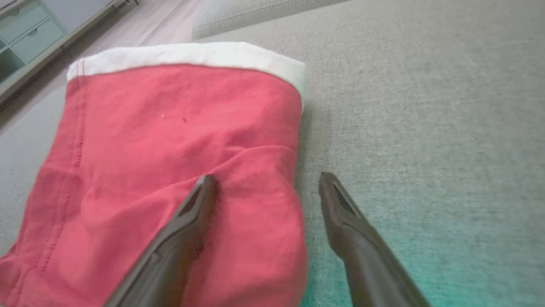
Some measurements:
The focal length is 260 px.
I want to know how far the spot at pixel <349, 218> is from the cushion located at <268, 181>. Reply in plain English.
Straight-line distance, the spot at pixel <349, 218> to the cushion located at <268, 181>: 3.2 cm.

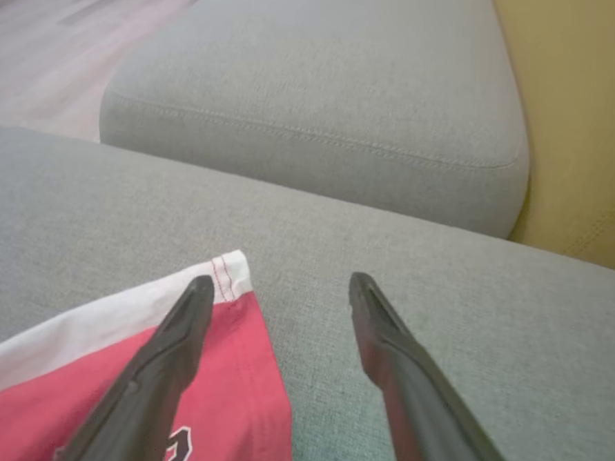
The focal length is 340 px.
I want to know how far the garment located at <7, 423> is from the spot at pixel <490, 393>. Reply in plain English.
Straight-line distance, the garment located at <7, 423> to the spot at pixel <490, 393>: 20.6 cm.

